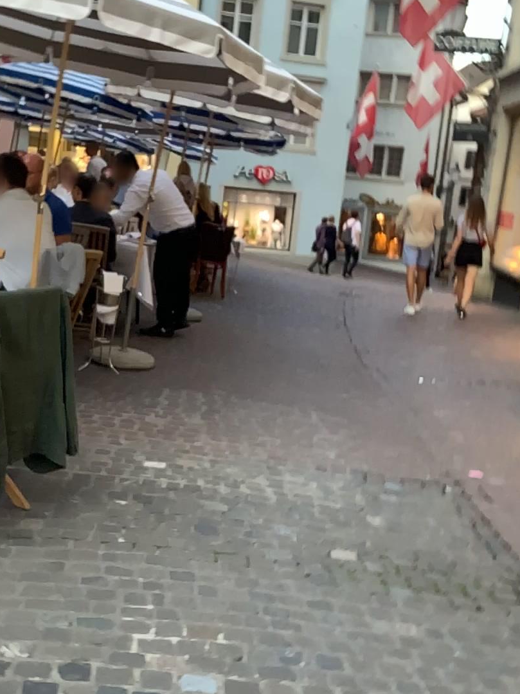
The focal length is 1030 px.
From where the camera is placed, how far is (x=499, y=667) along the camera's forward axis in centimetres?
321

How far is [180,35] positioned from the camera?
14.7 feet

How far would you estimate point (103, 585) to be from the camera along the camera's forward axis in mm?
3330

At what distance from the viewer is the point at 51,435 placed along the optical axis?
402cm

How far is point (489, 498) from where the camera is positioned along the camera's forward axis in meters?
5.02

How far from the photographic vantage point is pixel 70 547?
142 inches

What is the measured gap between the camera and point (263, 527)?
4146mm

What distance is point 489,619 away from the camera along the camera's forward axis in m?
3.59

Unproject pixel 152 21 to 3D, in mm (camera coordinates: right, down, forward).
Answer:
(-463, -1396, 4387)

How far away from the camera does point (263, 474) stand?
4.86 meters
